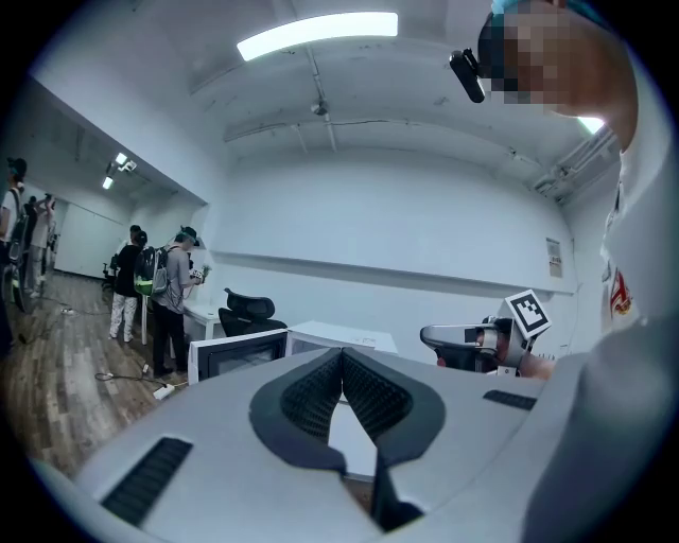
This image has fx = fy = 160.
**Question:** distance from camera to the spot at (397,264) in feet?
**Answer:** Roughly 5.0 ft.

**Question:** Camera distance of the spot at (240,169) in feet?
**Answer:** I'd estimate 7.0 ft.

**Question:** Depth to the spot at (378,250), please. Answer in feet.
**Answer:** Somewhere near 5.2 ft.

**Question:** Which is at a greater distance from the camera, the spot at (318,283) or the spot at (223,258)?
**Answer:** The spot at (223,258), it's more distant.

